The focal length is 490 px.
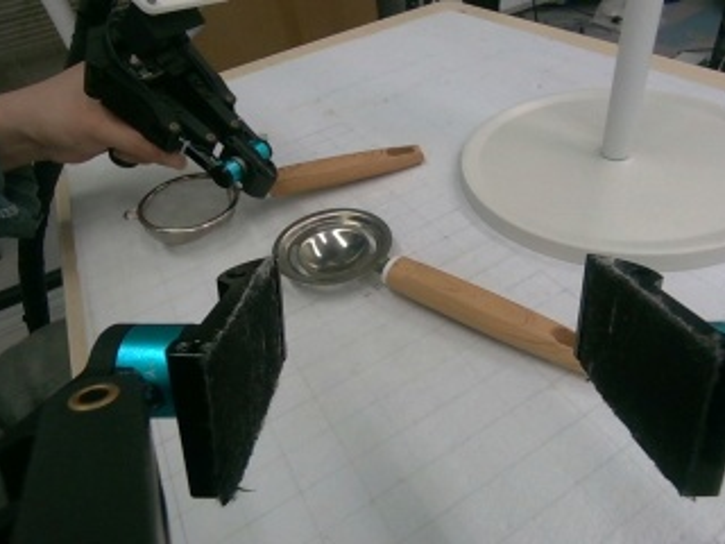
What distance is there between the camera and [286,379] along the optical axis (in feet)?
0.816

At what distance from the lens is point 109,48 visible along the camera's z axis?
11.60 inches

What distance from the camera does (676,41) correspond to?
198.7 centimetres

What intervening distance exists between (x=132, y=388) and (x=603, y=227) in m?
0.272

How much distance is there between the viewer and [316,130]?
45.2 cm

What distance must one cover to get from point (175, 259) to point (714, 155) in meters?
0.363

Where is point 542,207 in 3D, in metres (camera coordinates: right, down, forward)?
(0.111, -0.040, 0.299)

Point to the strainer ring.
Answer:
(184,211)

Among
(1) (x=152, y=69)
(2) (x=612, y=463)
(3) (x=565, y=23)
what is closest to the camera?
(2) (x=612, y=463)

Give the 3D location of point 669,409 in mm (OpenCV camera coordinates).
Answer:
(48, 21, 74)

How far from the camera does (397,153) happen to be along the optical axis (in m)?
0.370

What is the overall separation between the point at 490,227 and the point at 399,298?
0.080 meters

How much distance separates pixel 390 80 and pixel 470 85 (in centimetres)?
8.6

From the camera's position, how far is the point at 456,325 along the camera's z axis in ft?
0.840

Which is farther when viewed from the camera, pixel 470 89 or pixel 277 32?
pixel 277 32

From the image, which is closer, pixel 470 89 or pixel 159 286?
pixel 159 286

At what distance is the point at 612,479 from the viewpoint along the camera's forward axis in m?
0.187

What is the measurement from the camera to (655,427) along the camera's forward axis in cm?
7.8
